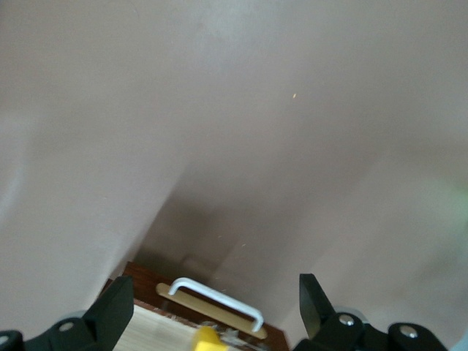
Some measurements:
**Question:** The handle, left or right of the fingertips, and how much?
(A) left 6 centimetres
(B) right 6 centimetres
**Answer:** (A) left 6 centimetres

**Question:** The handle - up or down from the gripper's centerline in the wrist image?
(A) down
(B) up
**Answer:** (A) down

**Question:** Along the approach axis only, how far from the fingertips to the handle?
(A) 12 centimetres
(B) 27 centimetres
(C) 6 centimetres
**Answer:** (B) 27 centimetres

